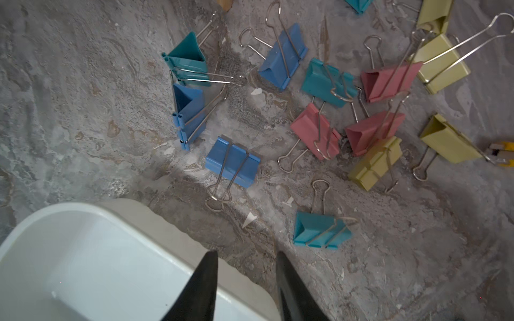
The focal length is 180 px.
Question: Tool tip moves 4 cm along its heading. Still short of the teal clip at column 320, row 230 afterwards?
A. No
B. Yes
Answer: B

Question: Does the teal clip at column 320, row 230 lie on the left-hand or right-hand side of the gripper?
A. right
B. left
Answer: A

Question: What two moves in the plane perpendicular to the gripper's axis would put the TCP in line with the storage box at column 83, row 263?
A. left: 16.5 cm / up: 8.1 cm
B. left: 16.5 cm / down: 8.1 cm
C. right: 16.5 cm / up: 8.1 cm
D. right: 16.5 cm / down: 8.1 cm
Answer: B

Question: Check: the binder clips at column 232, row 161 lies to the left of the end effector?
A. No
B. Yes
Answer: B

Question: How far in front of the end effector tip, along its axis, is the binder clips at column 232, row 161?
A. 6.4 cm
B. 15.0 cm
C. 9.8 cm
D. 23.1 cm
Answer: C

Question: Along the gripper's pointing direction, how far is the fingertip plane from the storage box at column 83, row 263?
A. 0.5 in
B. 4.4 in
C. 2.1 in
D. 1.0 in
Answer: C

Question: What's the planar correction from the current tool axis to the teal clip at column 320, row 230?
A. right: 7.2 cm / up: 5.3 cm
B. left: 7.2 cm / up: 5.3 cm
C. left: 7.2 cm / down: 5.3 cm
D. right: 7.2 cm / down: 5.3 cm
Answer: D

